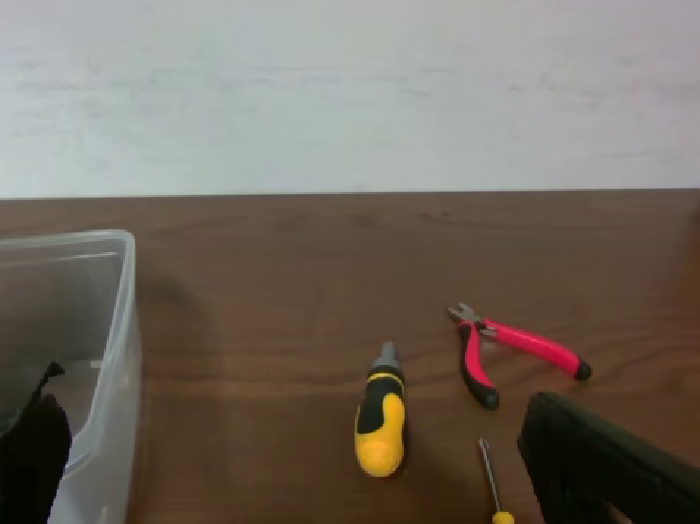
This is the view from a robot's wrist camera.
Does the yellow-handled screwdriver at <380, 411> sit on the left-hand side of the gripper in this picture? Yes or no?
no
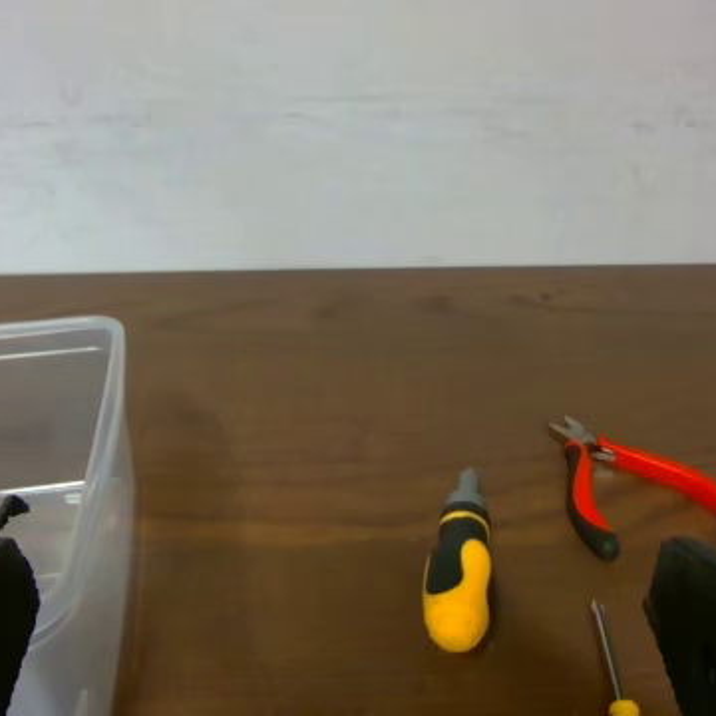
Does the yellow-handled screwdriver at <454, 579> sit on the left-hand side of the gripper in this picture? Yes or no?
no
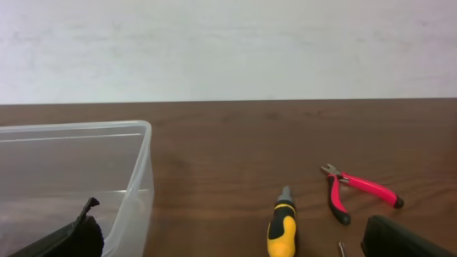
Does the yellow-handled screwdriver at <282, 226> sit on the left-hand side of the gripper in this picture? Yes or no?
no
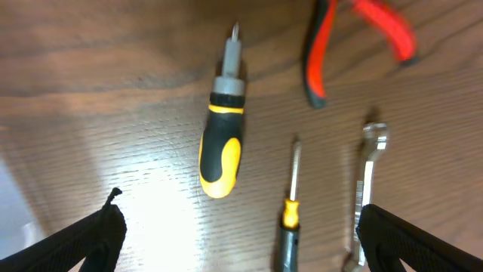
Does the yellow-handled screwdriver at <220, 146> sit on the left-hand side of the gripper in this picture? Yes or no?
yes
